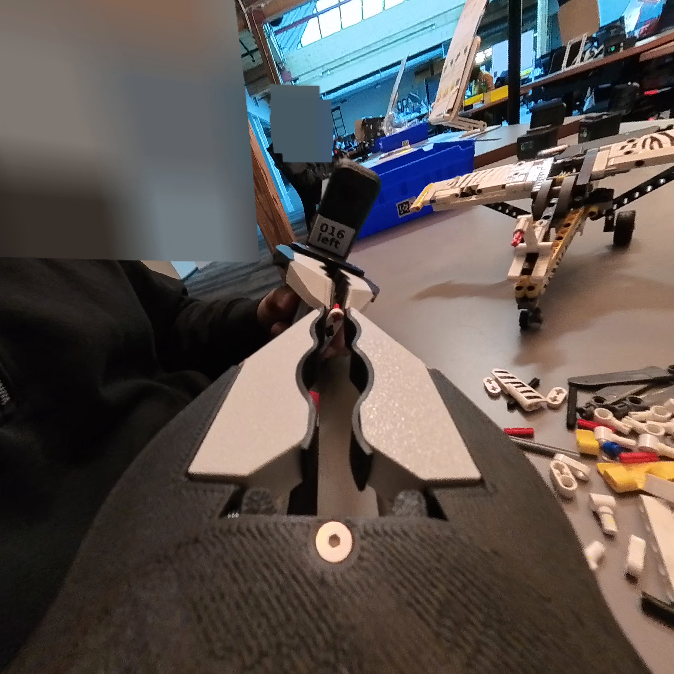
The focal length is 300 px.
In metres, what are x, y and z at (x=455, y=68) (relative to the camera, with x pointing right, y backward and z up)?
(0.452, -1.134, 1.022)

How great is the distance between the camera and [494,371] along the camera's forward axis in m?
0.216

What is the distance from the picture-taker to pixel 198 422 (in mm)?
76

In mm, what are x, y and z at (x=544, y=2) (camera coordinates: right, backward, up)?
(3024, -4332, 4882)

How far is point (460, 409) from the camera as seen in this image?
8.0 centimetres

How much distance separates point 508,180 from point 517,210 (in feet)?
0.126

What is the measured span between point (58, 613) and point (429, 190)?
1.376ft

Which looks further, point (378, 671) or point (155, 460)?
point (155, 460)

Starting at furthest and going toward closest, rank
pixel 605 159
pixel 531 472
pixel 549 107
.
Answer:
pixel 549 107 > pixel 605 159 > pixel 531 472

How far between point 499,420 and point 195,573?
193mm

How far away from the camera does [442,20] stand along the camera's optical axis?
4877 mm

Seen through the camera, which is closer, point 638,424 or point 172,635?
point 172,635

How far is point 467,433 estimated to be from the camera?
0.241ft

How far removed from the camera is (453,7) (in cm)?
479.5

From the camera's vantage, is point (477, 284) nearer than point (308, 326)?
No

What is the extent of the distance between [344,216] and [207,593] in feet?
0.906

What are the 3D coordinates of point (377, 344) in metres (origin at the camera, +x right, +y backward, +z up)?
(0.014, -0.106, -0.003)

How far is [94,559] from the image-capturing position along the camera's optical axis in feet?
0.167

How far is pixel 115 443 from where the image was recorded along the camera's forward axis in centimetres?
22.1

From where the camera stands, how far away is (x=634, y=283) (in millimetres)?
255

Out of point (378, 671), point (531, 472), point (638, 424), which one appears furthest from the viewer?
point (638, 424)

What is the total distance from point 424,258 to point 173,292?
1.123 feet

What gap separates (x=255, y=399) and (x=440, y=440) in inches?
1.93
